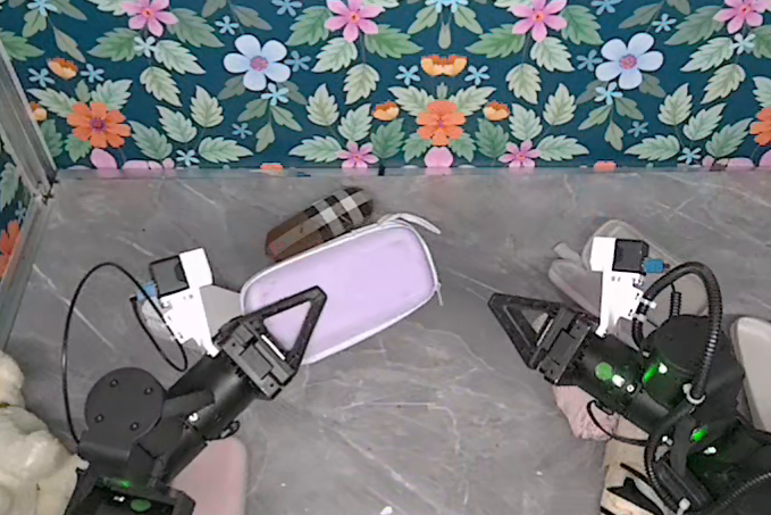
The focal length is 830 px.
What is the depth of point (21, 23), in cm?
107.0
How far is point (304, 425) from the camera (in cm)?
98.1
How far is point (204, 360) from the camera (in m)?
0.69
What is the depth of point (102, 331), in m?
1.07
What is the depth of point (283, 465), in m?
0.95
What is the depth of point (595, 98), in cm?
117.3
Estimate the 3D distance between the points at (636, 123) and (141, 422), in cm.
86.3
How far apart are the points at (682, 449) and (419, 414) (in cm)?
37.6
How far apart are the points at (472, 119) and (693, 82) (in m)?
0.31
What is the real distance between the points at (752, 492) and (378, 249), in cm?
35.7
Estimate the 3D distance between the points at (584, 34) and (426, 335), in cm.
44.4
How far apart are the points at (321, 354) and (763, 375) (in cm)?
58.3
